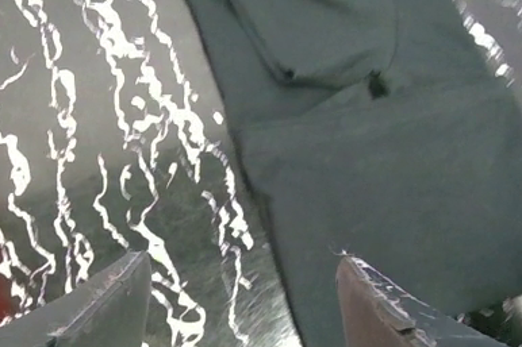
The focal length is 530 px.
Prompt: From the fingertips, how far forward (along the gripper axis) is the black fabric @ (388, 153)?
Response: ~0.231 m

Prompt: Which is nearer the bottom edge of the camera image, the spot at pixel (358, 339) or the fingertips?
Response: the spot at pixel (358, 339)

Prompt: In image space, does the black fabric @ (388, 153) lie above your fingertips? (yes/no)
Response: yes

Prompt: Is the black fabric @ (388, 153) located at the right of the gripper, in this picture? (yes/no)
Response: yes

